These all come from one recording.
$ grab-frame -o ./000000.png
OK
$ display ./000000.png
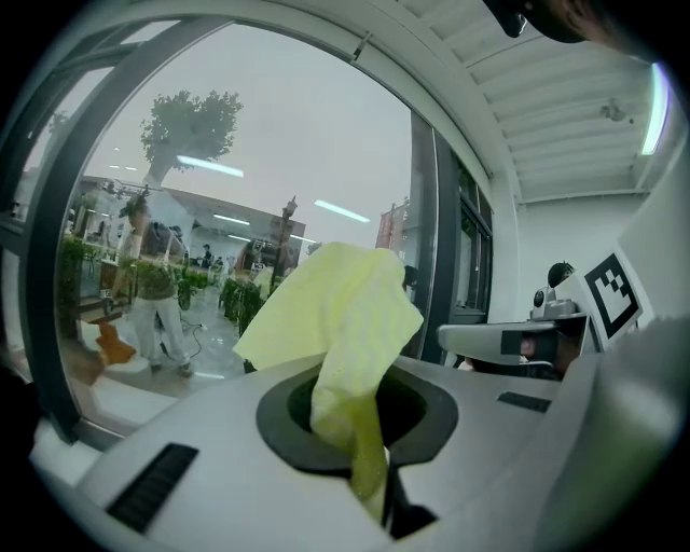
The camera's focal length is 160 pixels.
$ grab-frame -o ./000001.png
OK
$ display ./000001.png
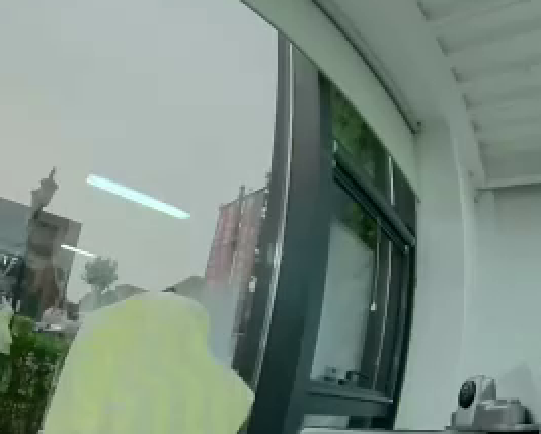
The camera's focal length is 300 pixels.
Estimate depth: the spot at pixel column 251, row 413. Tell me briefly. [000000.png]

The camera is 2.5in from the spot at pixel column 251, row 413.

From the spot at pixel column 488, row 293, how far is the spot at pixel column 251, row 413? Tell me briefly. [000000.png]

Straight line: 72.7in.

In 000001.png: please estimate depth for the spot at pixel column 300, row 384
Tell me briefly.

It's 30.2in away.

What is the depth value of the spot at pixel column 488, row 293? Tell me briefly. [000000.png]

The depth is 49.6in.

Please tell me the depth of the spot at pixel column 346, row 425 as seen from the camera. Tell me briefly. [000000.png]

3.2in, roughly.

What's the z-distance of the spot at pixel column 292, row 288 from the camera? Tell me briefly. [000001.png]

Estimated at 35.6in.

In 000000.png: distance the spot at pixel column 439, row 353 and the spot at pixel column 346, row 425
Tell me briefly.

Around 33.3in.

